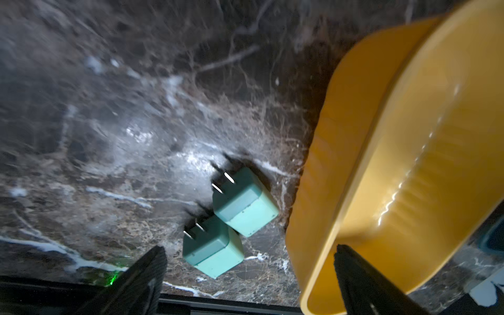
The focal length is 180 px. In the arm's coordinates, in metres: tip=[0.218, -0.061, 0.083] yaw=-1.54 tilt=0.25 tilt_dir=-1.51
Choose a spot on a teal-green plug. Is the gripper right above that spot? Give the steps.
Teal-green plug: pixel (245, 207)
Where the gripper would land: (232, 194)
Error right in the image ≈ 0.009 m
Error up in the image ≈ -0.010 m
Image right, in the arm's axes = (cos(yaw), sin(yaw)) = (cos(-1.54), sin(-1.54)) = (0.031, -1.000)
Image up, in the arm's axes = (-sin(yaw), cos(yaw)) = (1.000, 0.031)
Move = error right * image right + error up * image up = 0.009 * (0.031, -1.000) + (-0.010) * (1.000, 0.031) = (-0.010, -0.009) m
Target = tip + move = (0.218, -0.061) + (-0.010, -0.009) = (0.208, -0.070) m
Length of the move = sqrt((-0.010)^2 + (-0.009)^2) = 0.013 m
Lined up (within 0.02 m)? 0.013 < 0.02, so yes
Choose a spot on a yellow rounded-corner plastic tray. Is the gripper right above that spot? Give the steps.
Yellow rounded-corner plastic tray: pixel (401, 185)
Where the gripper would land: (232, 194)
Error right in the image ≈ 0.205 m
Error up in the image ≈ -0.039 m (measured in the arm's xy plane; from this camera angle, the point appears above the landing spot)
Image right, in the arm's axes = (cos(yaw), sin(yaw)) = (cos(-1.54), sin(-1.54)) = (0.031, -1.000)
Image up, in the arm's axes = (-sin(yaw), cos(yaw)) = (1.000, 0.031)
Move = error right * image right + error up * image up = 0.205 * (0.031, -1.000) + (-0.039) * (1.000, 0.031) = (-0.033, -0.206) m
Target = tip + move = (0.218, -0.061) + (-0.033, -0.206) = (0.185, -0.267) m
Length of the move = sqrt((-0.033)^2 + (-0.206)^2) = 0.209 m
Lined up (within 0.02 m)? 0.209 >= 0.02, so no
